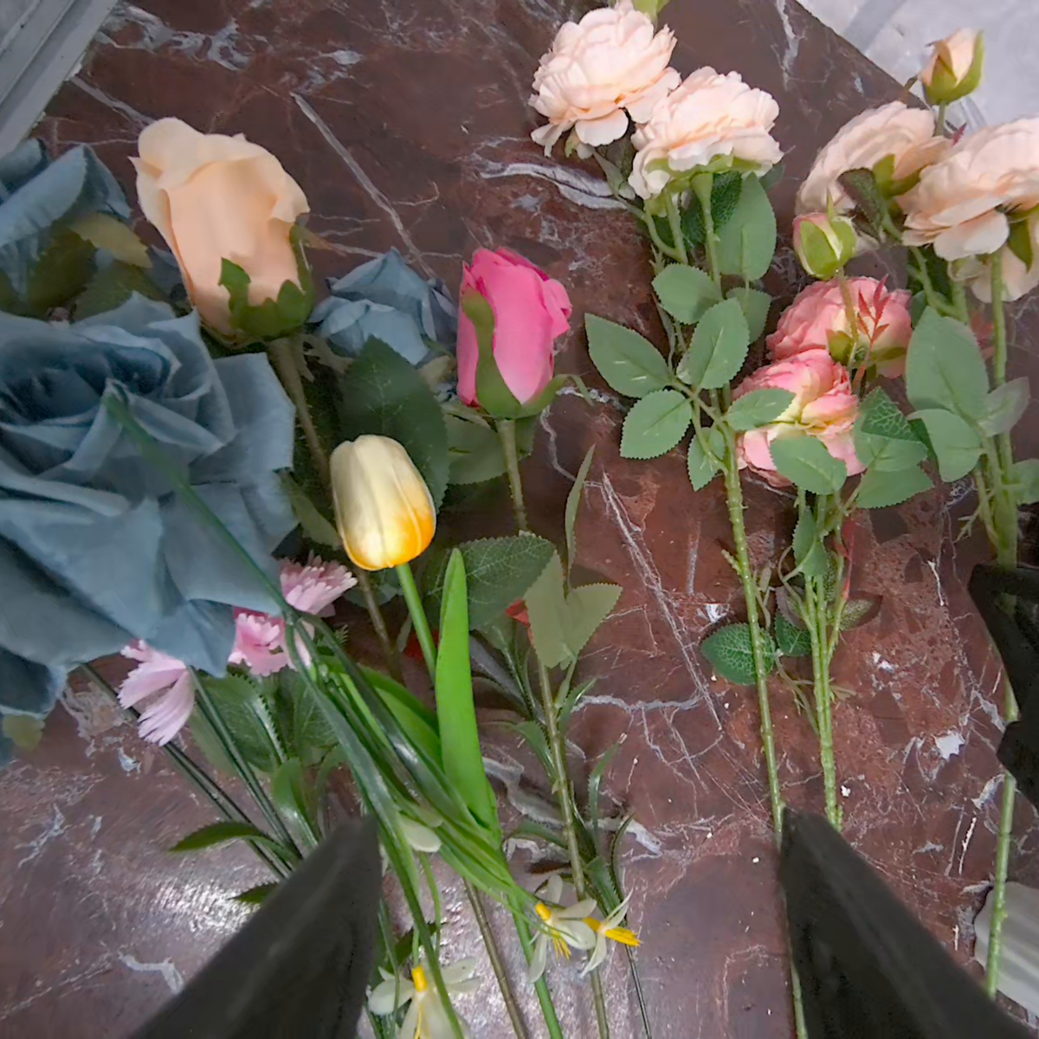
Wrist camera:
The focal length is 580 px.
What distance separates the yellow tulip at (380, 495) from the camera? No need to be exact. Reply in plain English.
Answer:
From the viewpoint of this photo, the yellow tulip at (380, 495) is 20 centimeters away.
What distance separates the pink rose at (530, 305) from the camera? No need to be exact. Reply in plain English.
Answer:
From the viewpoint of this photo, the pink rose at (530, 305) is 22 centimeters away.
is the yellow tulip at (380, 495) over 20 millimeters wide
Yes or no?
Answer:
yes
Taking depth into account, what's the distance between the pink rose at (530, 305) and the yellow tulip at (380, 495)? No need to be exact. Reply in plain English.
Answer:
The Euclidean distance from the pink rose at (530, 305) to the yellow tulip at (380, 495) measures 8 centimeters.
